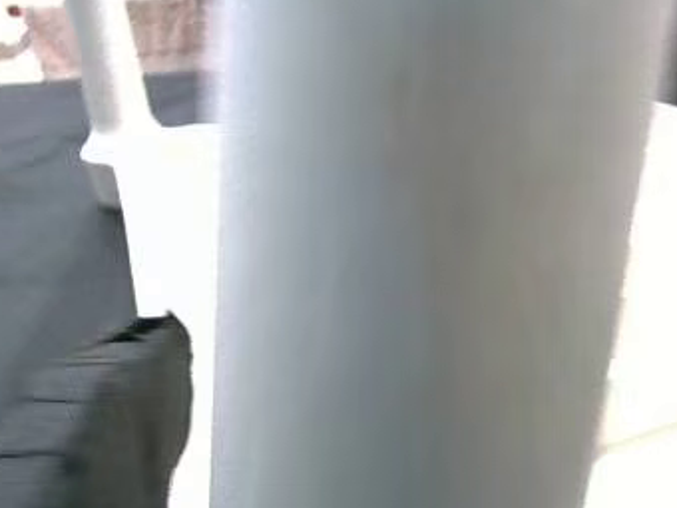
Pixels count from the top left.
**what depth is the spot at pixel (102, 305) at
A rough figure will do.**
0.42 meters

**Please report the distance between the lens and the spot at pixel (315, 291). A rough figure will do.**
0.08 meters

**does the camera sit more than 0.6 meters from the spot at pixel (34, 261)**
nope

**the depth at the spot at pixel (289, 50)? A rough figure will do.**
0.08 meters

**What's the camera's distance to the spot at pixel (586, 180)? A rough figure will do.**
0.08 meters

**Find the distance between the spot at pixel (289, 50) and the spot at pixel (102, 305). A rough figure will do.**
0.37 meters

